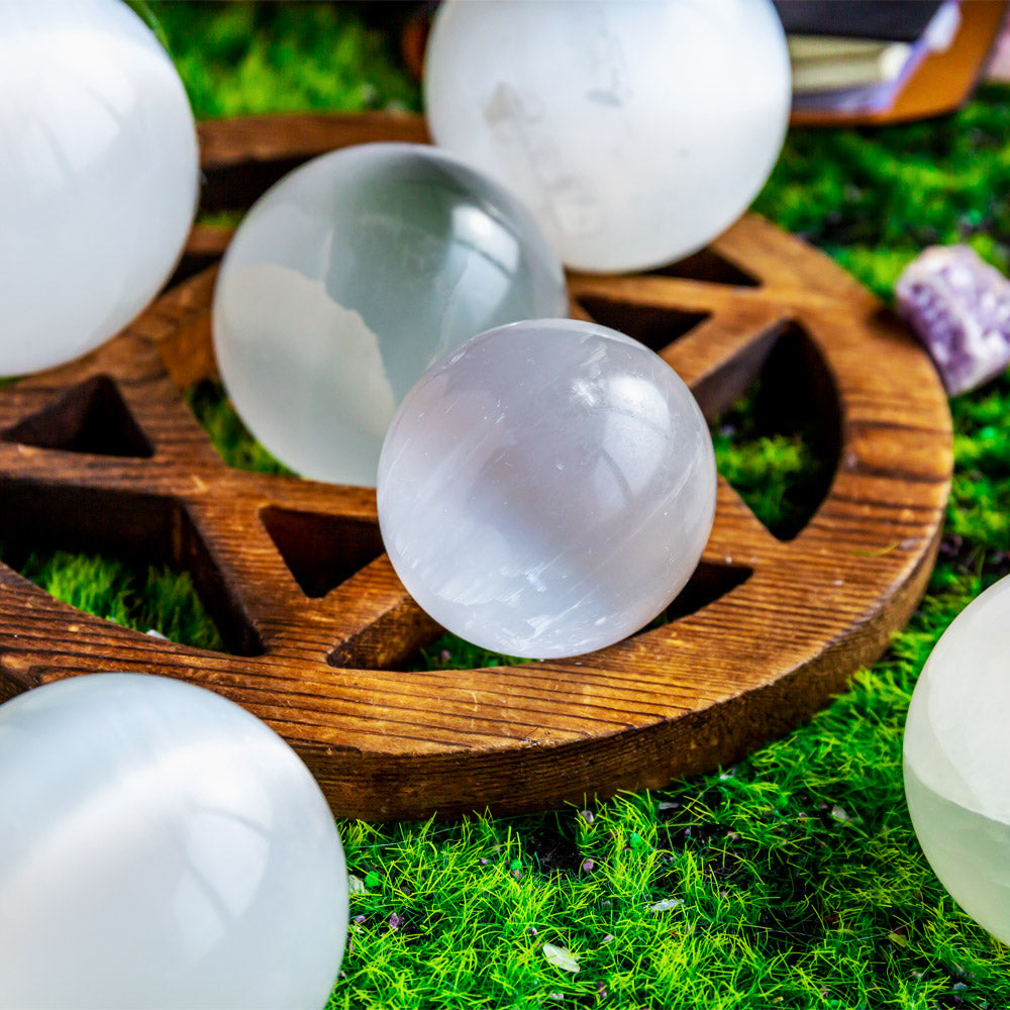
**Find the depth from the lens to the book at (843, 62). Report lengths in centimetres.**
about 47.4 centimetres

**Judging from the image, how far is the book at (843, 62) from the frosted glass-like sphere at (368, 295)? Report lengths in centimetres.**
about 19.6 centimetres

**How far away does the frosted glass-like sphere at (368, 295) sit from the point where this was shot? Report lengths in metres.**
about 0.327 metres

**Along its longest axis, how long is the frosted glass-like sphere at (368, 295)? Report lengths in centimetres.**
about 6.0 centimetres

